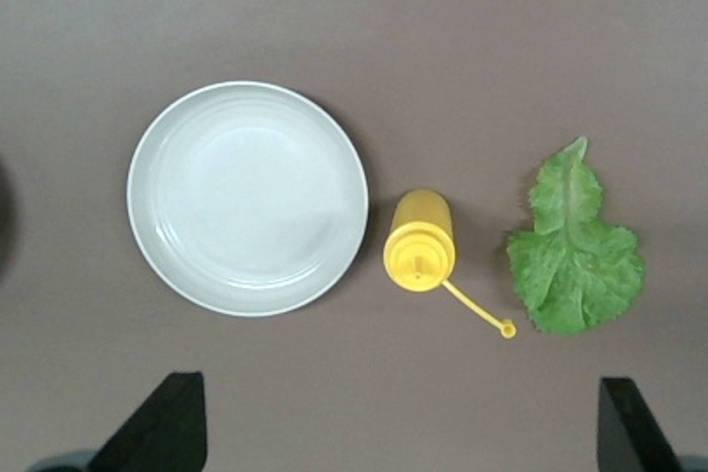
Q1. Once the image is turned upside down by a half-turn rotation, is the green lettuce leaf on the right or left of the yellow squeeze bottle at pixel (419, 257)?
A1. left

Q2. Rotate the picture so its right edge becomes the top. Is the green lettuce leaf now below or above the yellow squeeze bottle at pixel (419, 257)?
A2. above

